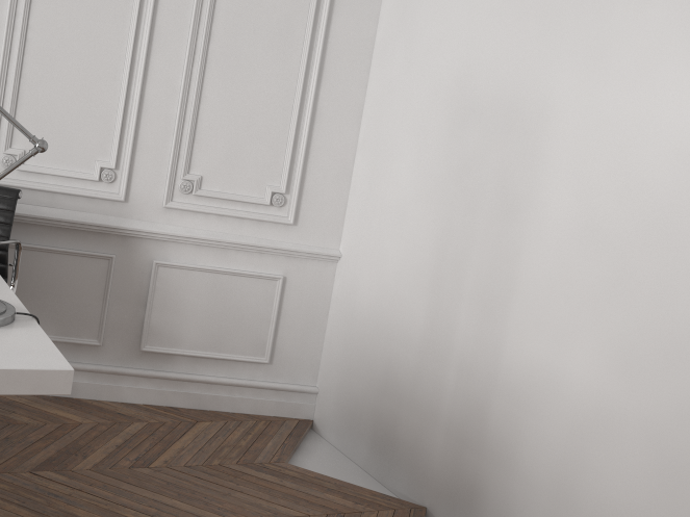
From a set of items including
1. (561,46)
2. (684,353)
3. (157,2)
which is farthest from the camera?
(157,2)

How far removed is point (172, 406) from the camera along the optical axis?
4135 mm

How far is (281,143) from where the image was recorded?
13.3 feet

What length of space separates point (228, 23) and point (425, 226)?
122 cm

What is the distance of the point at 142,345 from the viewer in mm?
4044

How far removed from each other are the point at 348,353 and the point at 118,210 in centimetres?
119

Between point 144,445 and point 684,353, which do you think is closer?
point 684,353

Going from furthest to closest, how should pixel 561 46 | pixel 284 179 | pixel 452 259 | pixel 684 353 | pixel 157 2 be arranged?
pixel 284 179 → pixel 157 2 → pixel 452 259 → pixel 561 46 → pixel 684 353

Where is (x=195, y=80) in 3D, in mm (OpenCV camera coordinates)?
(-648, -770, 3907)

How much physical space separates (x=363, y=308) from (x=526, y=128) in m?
1.17

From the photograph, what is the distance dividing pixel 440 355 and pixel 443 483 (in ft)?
1.52

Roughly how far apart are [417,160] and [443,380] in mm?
884

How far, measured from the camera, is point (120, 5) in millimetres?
3765

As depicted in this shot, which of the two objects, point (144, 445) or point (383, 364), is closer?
point (144, 445)

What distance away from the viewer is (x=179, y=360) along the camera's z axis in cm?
413

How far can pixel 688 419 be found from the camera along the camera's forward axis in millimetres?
2647

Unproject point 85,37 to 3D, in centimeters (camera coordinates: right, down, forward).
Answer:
(-109, -93, 375)

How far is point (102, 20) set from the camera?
3756mm

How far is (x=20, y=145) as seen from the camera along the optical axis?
148 inches

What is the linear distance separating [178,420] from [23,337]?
187cm

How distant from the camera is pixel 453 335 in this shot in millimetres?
3513

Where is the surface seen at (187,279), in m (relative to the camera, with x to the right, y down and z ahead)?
(-0.70, 0.09, 4.06)

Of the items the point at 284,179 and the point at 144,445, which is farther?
the point at 284,179
